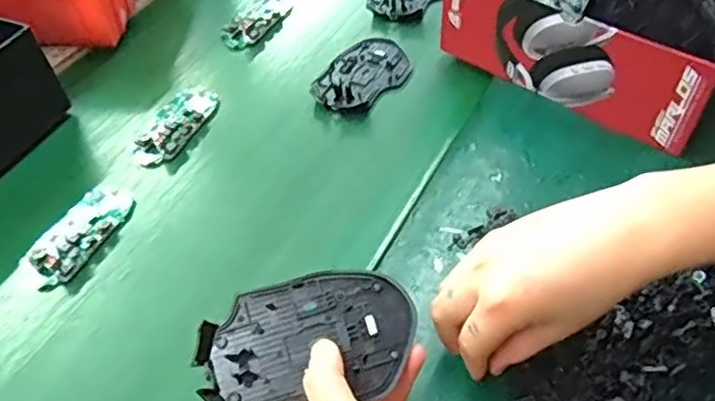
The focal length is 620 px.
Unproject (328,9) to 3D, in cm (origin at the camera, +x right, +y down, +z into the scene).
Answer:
(-3.2, -21.1, 68.6)

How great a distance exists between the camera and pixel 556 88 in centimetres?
54.1

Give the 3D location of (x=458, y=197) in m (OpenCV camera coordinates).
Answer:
(0.079, -0.002, 0.488)

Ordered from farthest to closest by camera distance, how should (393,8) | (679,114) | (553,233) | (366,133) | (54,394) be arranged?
1. (393,8)
2. (366,133)
3. (679,114)
4. (54,394)
5. (553,233)

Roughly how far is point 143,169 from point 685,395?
0.439 m

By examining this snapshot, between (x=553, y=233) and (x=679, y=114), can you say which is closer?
(x=553, y=233)

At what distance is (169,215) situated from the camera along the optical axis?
50.1 centimetres

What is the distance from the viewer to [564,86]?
53.4 cm

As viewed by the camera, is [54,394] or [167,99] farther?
[167,99]

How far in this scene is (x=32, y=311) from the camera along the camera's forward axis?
1.468 feet

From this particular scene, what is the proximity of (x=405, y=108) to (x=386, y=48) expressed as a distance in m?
0.093

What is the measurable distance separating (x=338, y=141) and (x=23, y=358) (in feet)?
0.960

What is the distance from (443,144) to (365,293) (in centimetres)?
21.8

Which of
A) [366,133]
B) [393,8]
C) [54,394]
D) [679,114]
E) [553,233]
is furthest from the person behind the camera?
[393,8]

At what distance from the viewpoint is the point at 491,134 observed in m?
0.532

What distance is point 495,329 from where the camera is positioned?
1.074 feet

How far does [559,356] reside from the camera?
15.17 inches

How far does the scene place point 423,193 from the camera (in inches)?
19.46

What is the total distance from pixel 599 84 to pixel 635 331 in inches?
8.43

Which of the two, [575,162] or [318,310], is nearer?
[318,310]

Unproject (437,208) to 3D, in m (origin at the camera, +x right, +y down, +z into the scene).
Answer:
(0.062, 0.006, 0.483)

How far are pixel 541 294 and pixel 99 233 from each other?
13.23 inches

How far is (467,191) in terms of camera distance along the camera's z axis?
0.490 meters
